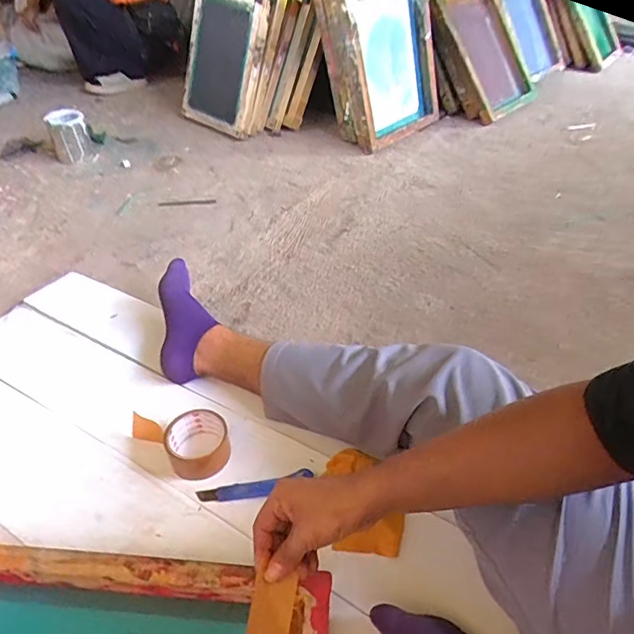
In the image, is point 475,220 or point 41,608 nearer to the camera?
point 41,608

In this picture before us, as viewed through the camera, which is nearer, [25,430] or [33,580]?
[33,580]

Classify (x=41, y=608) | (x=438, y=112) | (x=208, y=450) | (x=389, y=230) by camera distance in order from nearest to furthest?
(x=41, y=608), (x=208, y=450), (x=389, y=230), (x=438, y=112)

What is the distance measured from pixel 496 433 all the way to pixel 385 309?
0.53m

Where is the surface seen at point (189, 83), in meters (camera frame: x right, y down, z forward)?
(-0.407, -0.748, 1.566)

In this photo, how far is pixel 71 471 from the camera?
0.70 metres

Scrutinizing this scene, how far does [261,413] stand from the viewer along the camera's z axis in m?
0.76

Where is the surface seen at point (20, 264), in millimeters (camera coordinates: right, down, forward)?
(-650, -114, 1070)

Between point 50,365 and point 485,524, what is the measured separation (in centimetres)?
73.3

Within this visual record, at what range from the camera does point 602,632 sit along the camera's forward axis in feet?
1.48

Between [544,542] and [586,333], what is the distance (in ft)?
1.80

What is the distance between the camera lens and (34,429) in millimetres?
757

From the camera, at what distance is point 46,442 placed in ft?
2.43

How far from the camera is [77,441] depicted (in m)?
0.74

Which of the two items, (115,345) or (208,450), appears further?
(115,345)

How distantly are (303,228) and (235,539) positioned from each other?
74.1cm

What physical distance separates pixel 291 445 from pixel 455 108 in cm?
140.0

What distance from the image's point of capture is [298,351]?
29.36 inches

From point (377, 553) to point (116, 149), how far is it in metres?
1.35

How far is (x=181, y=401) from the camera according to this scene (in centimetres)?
78.0

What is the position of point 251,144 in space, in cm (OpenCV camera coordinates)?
(-19.8, -51.9, 147.5)

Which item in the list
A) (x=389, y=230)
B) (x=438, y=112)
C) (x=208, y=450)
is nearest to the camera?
(x=208, y=450)

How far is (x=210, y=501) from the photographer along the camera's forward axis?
2.191 feet
